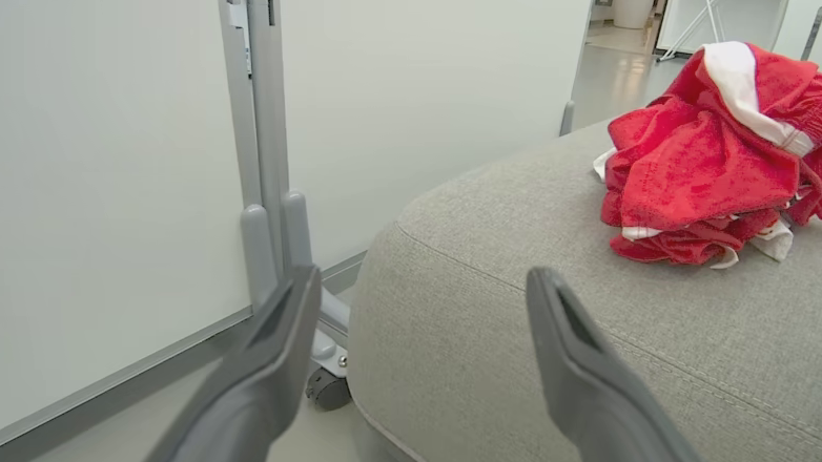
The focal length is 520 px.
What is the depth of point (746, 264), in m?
0.386
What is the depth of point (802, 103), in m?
0.338
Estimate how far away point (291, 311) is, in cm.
9.3
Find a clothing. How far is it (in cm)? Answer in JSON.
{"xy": [727, 164], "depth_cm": 35.3}
